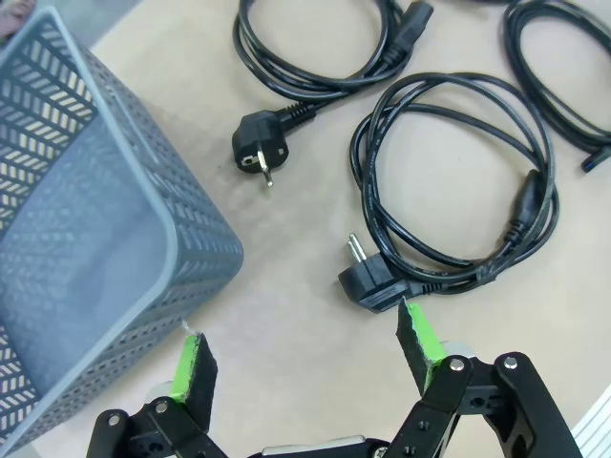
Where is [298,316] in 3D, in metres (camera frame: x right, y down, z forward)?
(-0.007, 0.058, 0.241)

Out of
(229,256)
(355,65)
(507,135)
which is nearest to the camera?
(229,256)

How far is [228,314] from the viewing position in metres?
0.246

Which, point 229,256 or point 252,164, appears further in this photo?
point 252,164

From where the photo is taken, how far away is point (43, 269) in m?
0.264

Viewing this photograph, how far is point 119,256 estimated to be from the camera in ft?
0.840

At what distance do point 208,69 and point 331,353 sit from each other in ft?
0.813

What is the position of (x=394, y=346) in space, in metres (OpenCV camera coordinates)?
(0.062, 0.080, 0.233)

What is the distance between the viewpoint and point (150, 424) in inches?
3.37

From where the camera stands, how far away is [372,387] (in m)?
0.232

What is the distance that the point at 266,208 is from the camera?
0.816ft

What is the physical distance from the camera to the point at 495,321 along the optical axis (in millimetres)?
226

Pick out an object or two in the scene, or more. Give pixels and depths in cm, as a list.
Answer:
- plugged coil [530,197]: 21.7 cm

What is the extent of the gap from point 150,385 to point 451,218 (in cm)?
27.1

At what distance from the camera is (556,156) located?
0.230m

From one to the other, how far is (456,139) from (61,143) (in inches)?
13.76

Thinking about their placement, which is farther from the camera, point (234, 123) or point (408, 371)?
point (234, 123)

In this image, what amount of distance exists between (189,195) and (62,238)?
0.179 m
